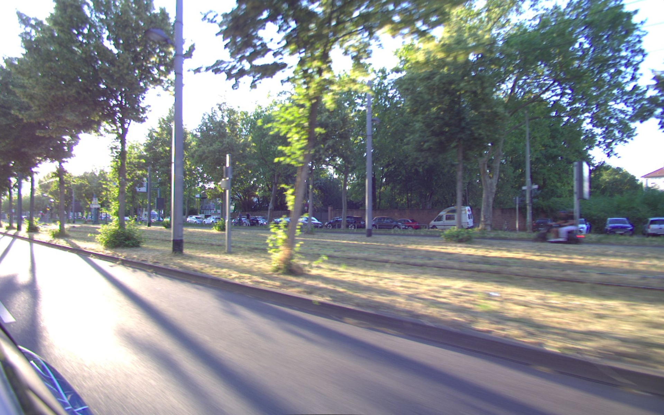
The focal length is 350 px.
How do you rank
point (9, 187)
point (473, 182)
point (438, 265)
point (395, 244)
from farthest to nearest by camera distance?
1. point (473, 182)
2. point (9, 187)
3. point (395, 244)
4. point (438, 265)

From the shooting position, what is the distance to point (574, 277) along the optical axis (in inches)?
279

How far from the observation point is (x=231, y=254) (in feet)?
39.5

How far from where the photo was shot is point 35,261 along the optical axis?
1111 centimetres

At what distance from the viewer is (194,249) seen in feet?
46.5

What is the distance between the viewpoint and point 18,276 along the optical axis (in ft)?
27.2

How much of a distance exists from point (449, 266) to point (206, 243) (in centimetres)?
1154

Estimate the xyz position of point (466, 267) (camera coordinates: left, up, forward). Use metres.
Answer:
(-3.42, -1.46, 8.50)

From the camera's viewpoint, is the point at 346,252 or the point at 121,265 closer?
the point at 121,265

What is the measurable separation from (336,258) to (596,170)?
8554 centimetres

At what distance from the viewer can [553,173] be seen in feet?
175

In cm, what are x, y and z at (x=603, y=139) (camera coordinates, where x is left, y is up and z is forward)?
(-2011, 469, 2505)

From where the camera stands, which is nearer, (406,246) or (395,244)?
(406,246)

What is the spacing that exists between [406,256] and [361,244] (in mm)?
4725

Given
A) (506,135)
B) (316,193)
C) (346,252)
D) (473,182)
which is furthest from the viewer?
(316,193)

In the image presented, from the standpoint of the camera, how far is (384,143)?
30.8 meters

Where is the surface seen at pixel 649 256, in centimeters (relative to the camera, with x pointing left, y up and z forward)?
(-987, -149, 1055)

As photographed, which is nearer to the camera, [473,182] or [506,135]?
[506,135]

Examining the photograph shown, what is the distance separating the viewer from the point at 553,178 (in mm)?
52687

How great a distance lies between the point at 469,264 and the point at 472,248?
497 centimetres

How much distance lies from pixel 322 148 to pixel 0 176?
31406 millimetres

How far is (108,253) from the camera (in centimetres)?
1165

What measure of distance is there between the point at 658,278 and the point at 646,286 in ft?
3.84
